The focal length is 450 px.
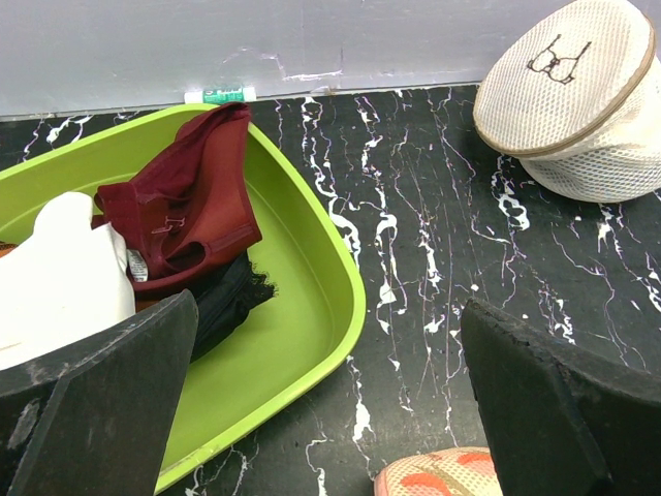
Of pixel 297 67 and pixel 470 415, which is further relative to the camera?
pixel 297 67

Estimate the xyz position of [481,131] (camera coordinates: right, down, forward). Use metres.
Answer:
(0.150, -0.115, 0.441)

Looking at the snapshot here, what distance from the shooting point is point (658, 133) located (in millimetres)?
387

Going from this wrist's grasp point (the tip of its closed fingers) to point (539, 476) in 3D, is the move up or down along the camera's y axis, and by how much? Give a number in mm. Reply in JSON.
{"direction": "down", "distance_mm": 27}

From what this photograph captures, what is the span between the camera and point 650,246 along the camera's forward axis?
0.421 meters

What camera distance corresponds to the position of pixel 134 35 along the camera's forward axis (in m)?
0.461

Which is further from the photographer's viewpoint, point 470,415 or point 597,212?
point 597,212

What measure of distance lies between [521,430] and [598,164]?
365 millimetres

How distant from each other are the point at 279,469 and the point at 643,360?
1.022 feet

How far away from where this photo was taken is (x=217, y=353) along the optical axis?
36.7cm

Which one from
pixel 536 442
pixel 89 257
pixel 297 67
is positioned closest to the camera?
pixel 536 442

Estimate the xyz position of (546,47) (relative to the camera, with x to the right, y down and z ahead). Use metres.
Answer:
(0.200, -0.186, 0.410)

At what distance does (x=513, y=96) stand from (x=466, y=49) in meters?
0.131

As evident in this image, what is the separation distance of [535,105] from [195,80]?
0.361 metres

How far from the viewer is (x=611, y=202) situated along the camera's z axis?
0.416 m

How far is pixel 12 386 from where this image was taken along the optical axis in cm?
7.3

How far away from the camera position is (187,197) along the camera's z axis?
361mm

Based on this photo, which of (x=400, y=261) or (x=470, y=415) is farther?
(x=400, y=261)

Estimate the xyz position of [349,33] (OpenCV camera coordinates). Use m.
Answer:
(0.021, -0.234, 0.487)

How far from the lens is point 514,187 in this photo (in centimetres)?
45.4

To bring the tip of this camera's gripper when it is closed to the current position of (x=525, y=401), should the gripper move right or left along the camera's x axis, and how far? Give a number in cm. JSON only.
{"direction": "right", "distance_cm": 4.5}

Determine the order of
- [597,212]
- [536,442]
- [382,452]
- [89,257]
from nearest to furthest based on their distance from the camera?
[536,442] → [89,257] → [382,452] → [597,212]

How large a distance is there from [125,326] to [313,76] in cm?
46.9

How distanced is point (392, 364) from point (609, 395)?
0.307 metres

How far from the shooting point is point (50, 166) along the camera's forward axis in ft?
1.219

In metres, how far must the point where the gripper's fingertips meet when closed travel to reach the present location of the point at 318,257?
0.219

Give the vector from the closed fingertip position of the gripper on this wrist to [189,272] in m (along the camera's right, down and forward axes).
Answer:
(-0.094, -0.004, 0.153)
